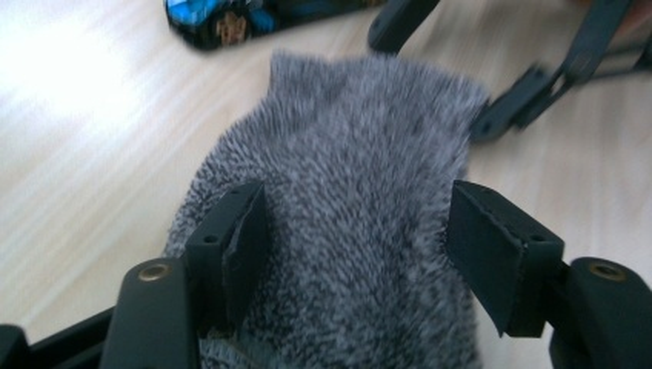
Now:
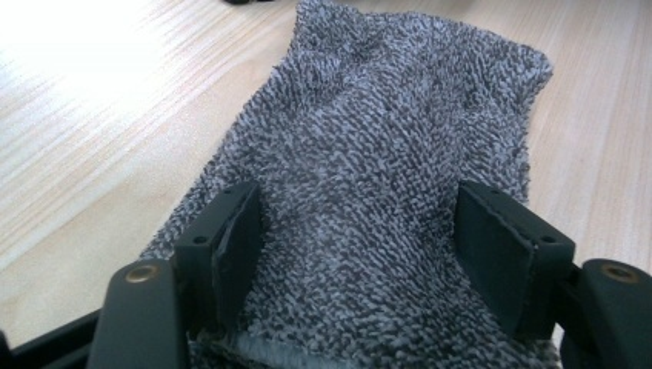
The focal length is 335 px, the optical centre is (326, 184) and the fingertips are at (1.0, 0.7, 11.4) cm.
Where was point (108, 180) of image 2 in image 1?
[111, 234]
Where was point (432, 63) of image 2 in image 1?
[388, 94]
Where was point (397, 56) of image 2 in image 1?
[359, 88]
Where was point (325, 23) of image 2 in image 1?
[297, 70]
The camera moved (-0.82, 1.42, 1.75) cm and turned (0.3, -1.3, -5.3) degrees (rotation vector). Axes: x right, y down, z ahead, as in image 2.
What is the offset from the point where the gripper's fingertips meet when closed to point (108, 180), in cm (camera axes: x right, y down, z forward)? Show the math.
In image 1: (111, 234)
Lens distortion: small
Without the rotation = (111, 234) rotated by (-0.3, 1.3, 5.3) degrees = (118, 216)
Shift in y = 216 - 180 = 36 px
Pixels from centre = 216 - 184 = 32 px
Depth = (focal length * move down - pixels from centre * move ahead) / shift = (335 * 1.42 - 32 * 1.75) / 36 = (475.7 - 56) / 36 = 419.7 / 36 = 11.7 cm
Right of the camera = (x - centre x) * depth / focal length = (108 - 326) * 11.7 / 335 = -7.6 cm
Down from the camera = (y - centre y) * depth / focal length = (180 - 184) * 11.7 / 335 = -0.1 cm
From the fingertips = (right, down, depth) - fingertips = (-7.6, -0.1, 11.7) - (1.0, 0.7, 11.4) = (-8.6, -0.8, 0.3) cm
Would closing now pinch that exact spot? no
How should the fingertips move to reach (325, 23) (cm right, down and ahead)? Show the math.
In image 1: (297, 70)
Lens distortion: small
Without the rotation = (297, 70) rotated by (-0.3, 1.3, 5.3) degrees = (315, 70)
Shift in y = 70 - 23 = 47 px
Pixels from centre = 70 - 184 = -114 px
Depth = (focal length * move down - pixels from centre * move ahead) / shift = (335 * 1.42 - (-114) * 1.75) / 47 = (475.7 - (-199.5)) / 47 = 675.2 / 47 = 14.4 cm
Right of the camera = (x - centre x) * depth / focal length = (325 - 326) * 14.4 / 335 = 0.0 cm
Down from the camera = (y - centre y) * depth / focal length = (23 - 184) * 14.4 / 335 = -6.9 cm
From the fingertips = (right, down, depth) - fingertips = (0.0, -6.9, 14.4) - (1.0, 0.7, 11.4) = (-1.0, -7.6, 3.0) cm
Would closing now pinch that exact spot? no
